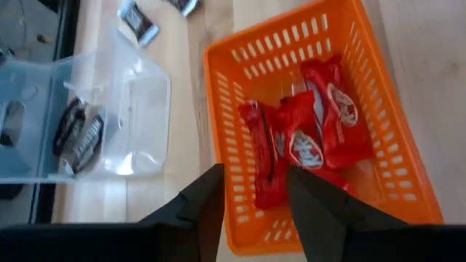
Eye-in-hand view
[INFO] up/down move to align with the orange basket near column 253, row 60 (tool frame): Up: 4.5 cm.
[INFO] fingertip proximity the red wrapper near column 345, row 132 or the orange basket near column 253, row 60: The red wrapper.
